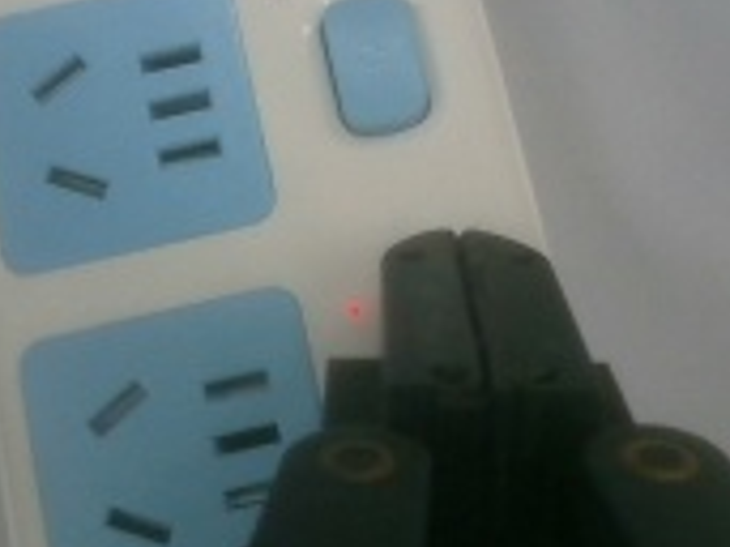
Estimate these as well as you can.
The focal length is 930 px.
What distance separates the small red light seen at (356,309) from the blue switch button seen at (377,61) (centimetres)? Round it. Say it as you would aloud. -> Three centimetres
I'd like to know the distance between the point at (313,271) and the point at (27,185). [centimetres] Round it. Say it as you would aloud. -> Four centimetres
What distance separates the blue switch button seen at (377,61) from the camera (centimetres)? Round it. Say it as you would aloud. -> Eleven centimetres
